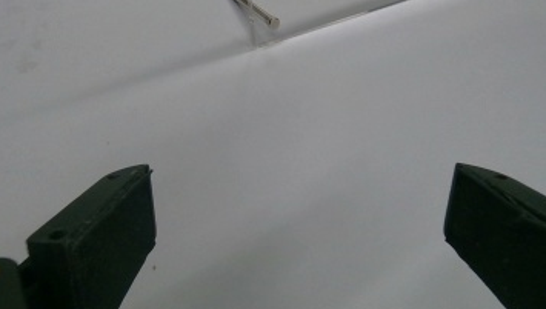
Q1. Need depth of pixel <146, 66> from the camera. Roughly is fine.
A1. Depth: 21 cm.

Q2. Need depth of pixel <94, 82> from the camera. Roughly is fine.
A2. Depth: 20 cm.

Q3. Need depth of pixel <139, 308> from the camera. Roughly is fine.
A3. Depth: 13 cm.

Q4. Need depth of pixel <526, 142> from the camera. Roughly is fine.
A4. Depth: 19 cm.

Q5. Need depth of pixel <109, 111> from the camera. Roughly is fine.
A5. Depth: 19 cm.

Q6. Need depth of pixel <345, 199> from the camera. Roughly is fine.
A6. Depth: 16 cm.

